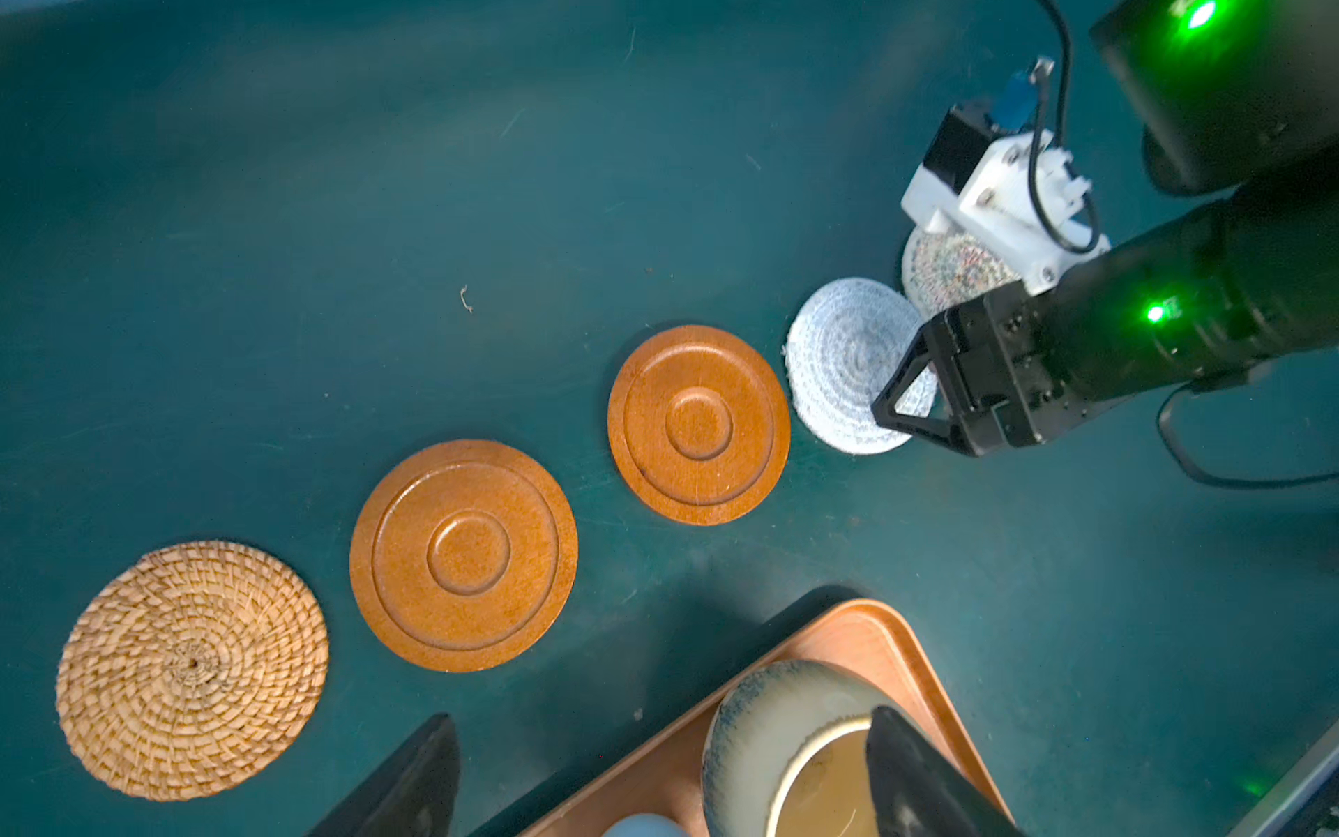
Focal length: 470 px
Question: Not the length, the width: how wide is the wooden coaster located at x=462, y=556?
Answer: 10.8 cm

